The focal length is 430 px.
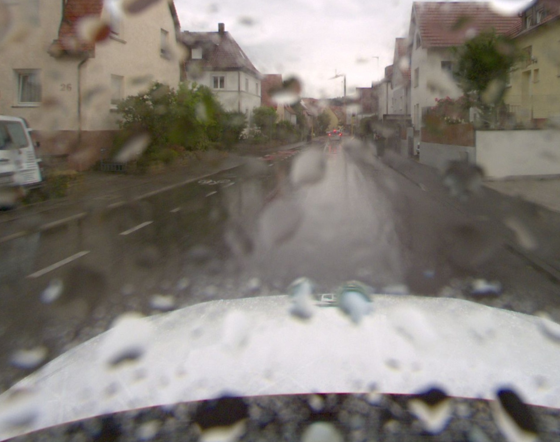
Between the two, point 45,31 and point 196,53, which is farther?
point 196,53

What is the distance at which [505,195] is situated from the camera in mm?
9118

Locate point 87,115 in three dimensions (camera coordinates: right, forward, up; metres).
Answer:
(-6.75, 15.76, 3.73)

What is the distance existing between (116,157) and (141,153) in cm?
297

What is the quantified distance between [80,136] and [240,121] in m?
21.5

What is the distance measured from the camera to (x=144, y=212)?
1673 cm

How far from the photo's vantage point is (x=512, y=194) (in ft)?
29.7

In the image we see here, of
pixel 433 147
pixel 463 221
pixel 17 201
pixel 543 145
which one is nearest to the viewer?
pixel 463 221

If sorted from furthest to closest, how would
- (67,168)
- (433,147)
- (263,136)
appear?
(263,136), (433,147), (67,168)

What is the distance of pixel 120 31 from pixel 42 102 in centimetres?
412

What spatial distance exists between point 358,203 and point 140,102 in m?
10.5

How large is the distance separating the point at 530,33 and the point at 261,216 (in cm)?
1604

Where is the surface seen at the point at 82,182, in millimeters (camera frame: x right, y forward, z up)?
(-4951, 11646, 1042)

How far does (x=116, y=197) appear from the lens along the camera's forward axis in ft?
36.6

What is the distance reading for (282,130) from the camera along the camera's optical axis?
2008 inches

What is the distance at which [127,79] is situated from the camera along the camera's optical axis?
18217mm

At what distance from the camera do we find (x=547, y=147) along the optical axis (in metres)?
11.0

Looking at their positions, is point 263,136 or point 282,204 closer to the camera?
point 282,204

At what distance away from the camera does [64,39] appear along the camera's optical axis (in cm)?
1522

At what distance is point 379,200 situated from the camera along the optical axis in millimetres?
9494

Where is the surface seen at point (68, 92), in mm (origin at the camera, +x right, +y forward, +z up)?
(-7408, 15621, 4524)

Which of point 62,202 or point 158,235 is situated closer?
point 62,202

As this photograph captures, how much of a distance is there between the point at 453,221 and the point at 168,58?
62.5 feet
